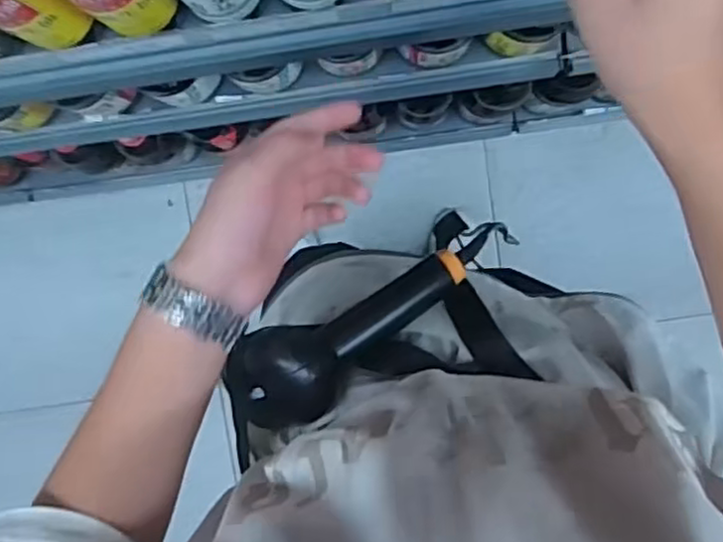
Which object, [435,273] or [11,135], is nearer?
[435,273]

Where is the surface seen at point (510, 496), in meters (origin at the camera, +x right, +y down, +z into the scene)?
(0.058, 0.088, 0.270)

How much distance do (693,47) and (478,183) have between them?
1098 millimetres

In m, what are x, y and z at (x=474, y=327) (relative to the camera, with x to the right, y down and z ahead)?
(0.070, 0.035, 0.433)

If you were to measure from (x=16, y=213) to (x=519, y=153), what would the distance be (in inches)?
42.51

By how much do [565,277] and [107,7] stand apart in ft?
3.723

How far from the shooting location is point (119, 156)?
1.141m

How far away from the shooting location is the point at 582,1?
0.316m

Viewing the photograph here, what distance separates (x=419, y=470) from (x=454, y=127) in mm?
1002

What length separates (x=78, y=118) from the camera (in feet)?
2.855

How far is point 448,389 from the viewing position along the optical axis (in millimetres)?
356

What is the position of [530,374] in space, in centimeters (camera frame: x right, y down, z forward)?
(10.2, 6.2, 41.8)

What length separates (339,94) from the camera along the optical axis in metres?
0.887

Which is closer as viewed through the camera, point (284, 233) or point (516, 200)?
point (284, 233)

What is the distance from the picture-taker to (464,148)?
4.515 feet

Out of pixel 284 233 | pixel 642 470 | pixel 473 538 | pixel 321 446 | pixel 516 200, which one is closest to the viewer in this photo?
pixel 473 538

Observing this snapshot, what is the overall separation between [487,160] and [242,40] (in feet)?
2.917

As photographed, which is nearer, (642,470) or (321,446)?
(642,470)

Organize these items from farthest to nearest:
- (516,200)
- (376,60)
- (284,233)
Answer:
(516,200), (376,60), (284,233)

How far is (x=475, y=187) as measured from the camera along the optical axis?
140.1cm

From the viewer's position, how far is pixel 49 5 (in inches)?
18.91

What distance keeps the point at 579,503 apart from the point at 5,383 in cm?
163.5

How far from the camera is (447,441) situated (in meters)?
0.304
